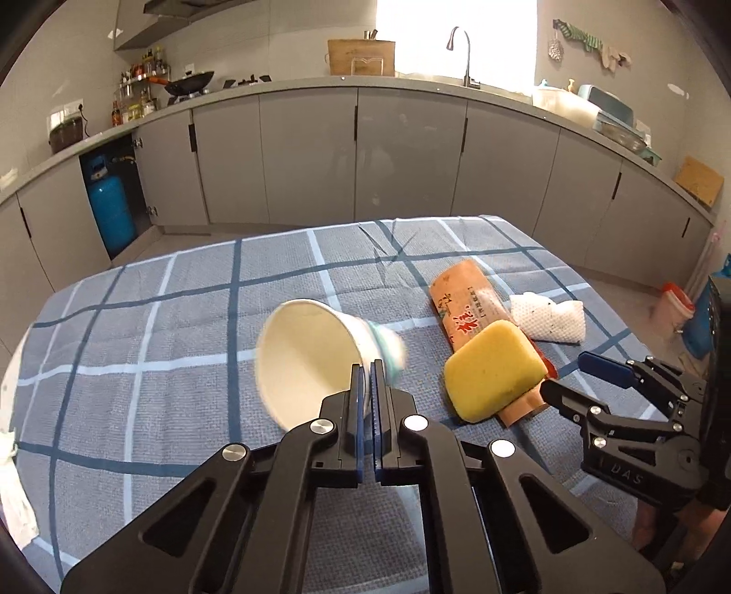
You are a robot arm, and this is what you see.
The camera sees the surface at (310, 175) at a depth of 1.132 m.
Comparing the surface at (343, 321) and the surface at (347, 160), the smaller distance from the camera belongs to the surface at (343, 321).
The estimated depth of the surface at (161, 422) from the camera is 0.171 m.
